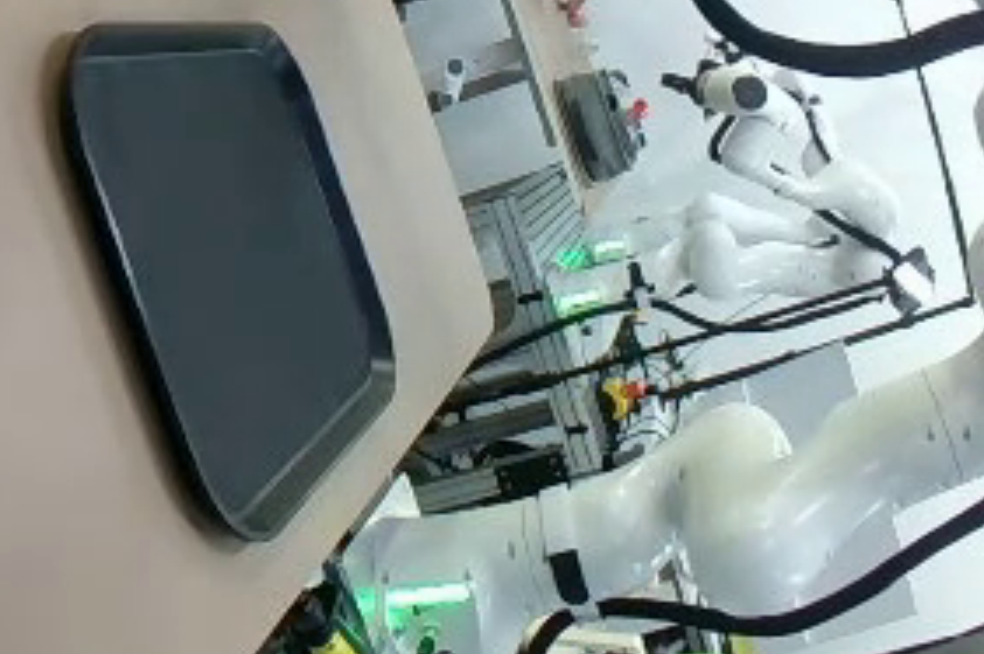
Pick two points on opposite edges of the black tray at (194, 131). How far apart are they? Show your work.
Physical size: about 27.7 cm
Edge pixels: (155, 25), (314, 484)
Size in pixels = sqrt((314 - 155)^2 + (484 - 25)^2) = 486 px
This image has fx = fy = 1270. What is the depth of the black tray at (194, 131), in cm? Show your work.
Depth = focal length * physical size / size in pixels = 1270 * 27.7 / 486 = 72.4 cm
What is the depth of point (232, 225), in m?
0.751
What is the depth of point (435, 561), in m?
1.024
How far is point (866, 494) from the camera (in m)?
0.947
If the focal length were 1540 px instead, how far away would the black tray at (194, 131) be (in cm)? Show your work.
Depth = focal length * physical size / size in pixels = 1540 * 27.7 / 486 = 87.8 cm
